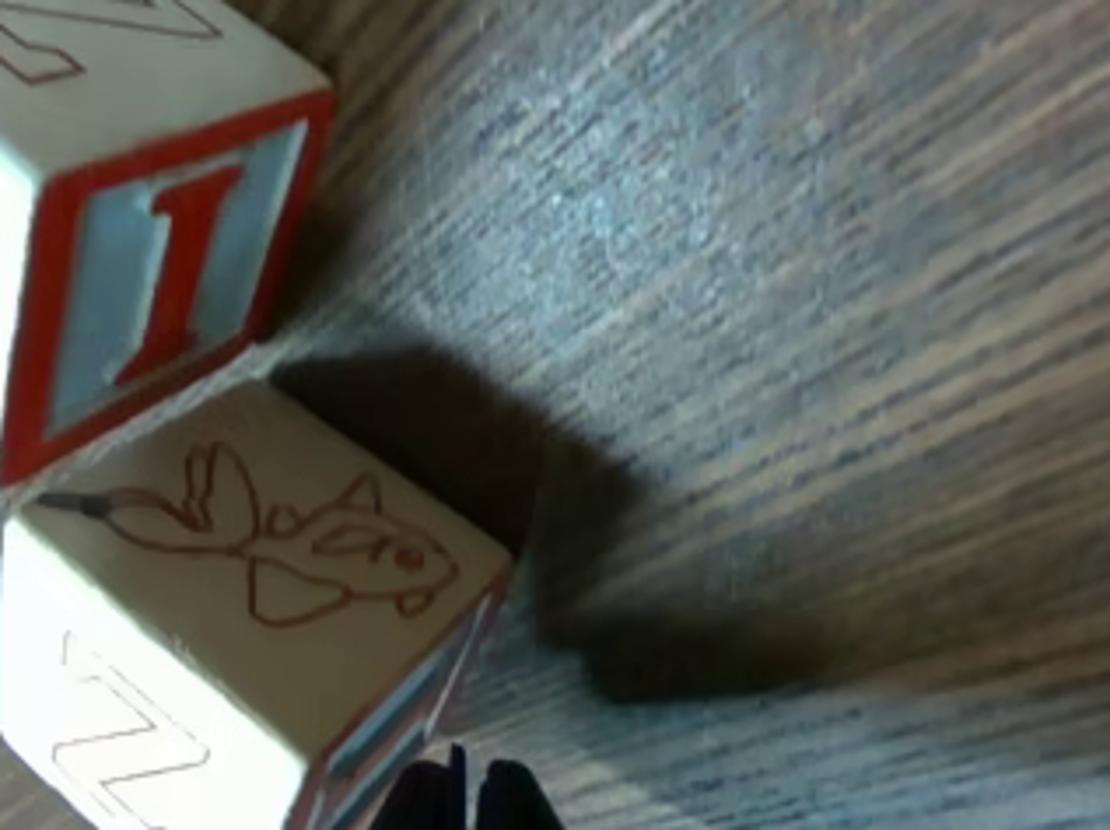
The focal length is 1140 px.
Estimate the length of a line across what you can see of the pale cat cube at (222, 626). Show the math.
Physical span ≈ 3.8 cm
Endpoints: (70, 799), (373, 455)
Apparent span = √((373 - 70)² + (799 - 455)²) = 458 px
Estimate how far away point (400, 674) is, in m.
0.084
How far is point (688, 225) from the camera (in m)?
0.078
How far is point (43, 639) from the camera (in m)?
0.087
